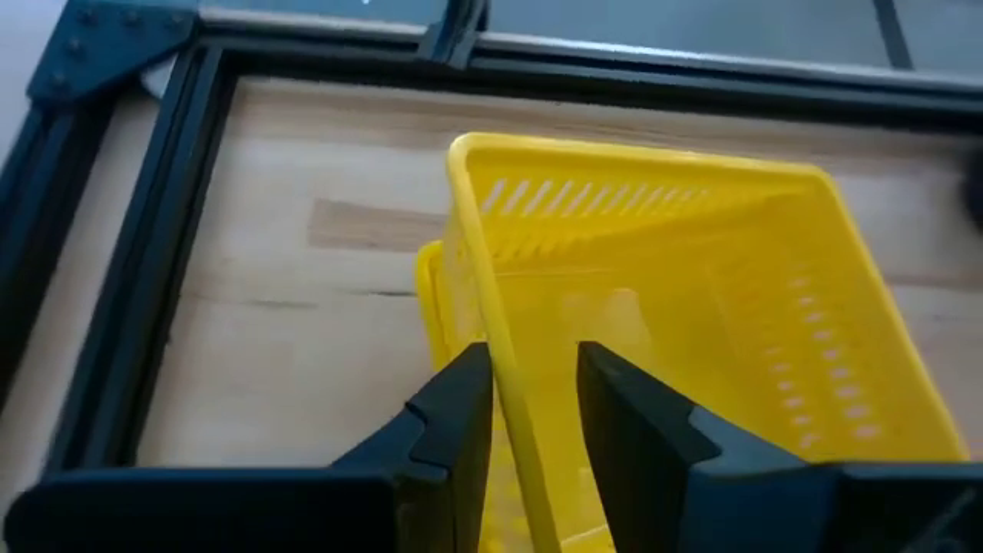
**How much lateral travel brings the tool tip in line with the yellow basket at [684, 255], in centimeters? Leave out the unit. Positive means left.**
-7

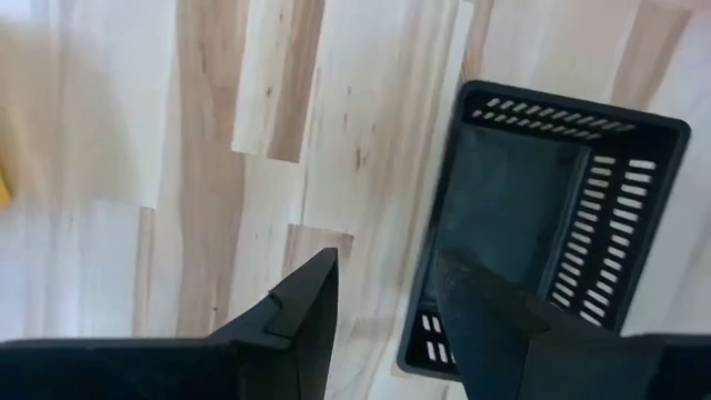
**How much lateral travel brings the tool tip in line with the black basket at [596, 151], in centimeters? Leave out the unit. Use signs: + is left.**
-13

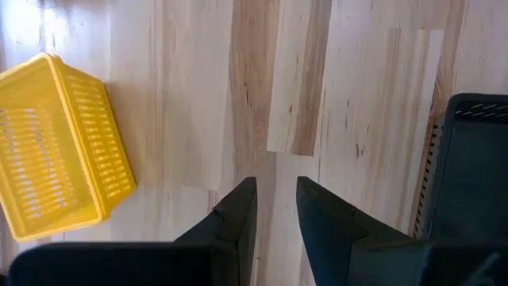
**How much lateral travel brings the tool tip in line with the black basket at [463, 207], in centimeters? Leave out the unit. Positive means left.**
-16

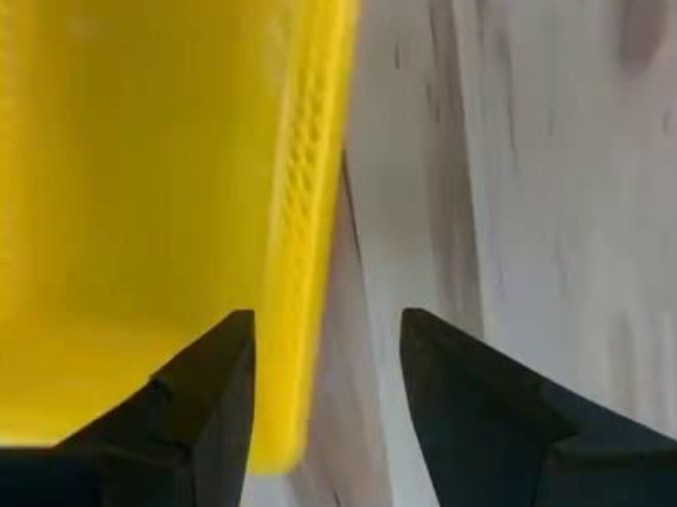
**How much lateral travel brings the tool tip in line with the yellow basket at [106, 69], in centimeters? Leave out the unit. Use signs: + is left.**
+7

